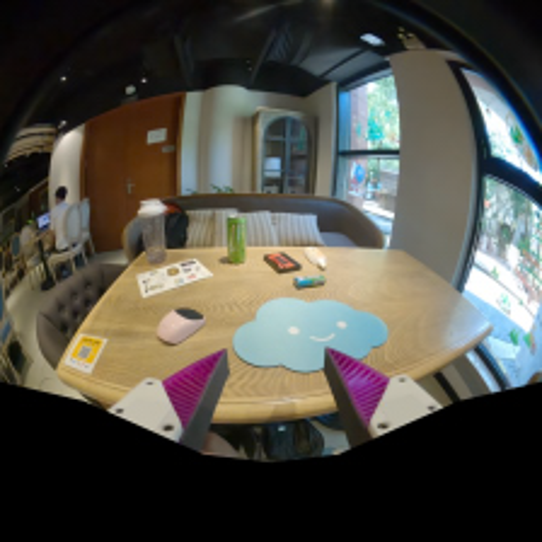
Can you tell how far the printed sheet at pixel (175, 277) is from the camera? Give it in m.
=> 0.583
How far apart are the round wooden table at pixel (400, 310) and point (252, 214) in real space, point to point? Give it in m.
=> 1.330
Camera-to-point (252, 214) range? Give it in m.
=> 1.582
Is point (395, 303) at a shallower depth than the mouse at pixel (180, 325)? Reply YES or NO.
=> NO
